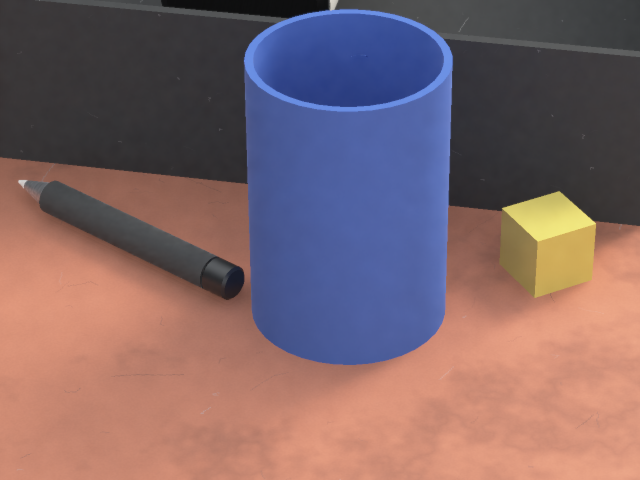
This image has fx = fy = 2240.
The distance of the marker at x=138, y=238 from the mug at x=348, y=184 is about 12 centimetres.
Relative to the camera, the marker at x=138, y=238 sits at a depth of 85 centimetres.
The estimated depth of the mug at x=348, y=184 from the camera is 76 centimetres.
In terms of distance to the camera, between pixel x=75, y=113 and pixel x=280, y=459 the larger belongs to pixel x=75, y=113.
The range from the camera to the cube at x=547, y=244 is 83 centimetres.
